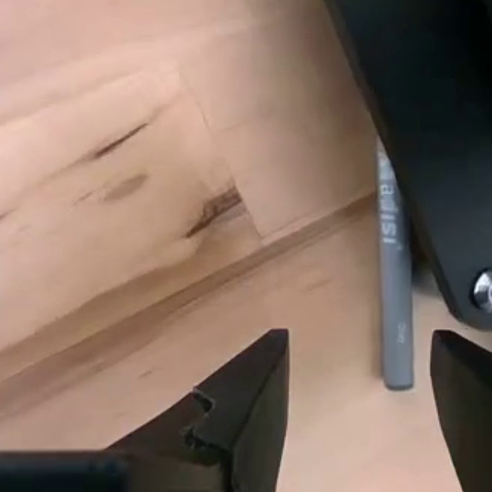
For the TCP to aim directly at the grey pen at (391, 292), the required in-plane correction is 0.007 metres to the right and 0.008 metres up.
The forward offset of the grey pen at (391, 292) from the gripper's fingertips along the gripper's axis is 0.013 metres.
